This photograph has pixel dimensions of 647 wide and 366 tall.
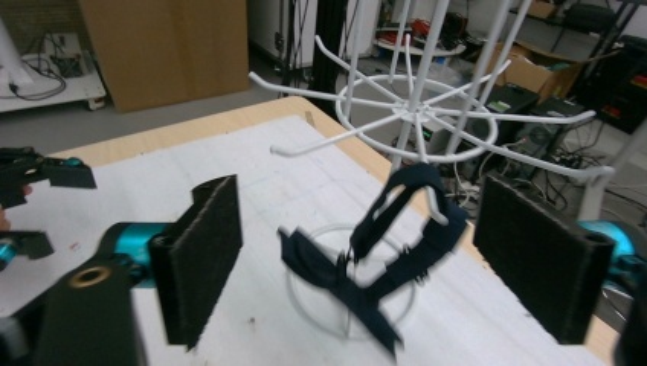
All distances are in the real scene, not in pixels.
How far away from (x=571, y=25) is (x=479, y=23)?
30.46 inches

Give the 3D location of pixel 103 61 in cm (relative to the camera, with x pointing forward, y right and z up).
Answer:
(157.4, -105.3, 57.8)

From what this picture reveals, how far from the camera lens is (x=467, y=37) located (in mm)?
2946

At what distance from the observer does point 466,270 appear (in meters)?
0.372

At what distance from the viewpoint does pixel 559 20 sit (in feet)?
7.977

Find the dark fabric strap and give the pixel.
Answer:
(318, 270)

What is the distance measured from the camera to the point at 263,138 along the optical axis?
538mm

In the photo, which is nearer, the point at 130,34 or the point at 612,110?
the point at 130,34

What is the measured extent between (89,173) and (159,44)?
1646mm

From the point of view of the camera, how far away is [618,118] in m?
2.201

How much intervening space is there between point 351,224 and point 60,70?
211.5 cm

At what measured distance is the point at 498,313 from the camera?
336 mm

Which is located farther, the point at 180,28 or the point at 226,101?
the point at 226,101

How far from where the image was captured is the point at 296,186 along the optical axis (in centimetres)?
45.5

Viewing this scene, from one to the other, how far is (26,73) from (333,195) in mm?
2026

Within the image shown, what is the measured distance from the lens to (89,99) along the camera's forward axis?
5.538ft

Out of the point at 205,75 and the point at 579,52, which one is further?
the point at 579,52

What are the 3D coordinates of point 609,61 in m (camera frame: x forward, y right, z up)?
(2.100, 1.825, 0.769)
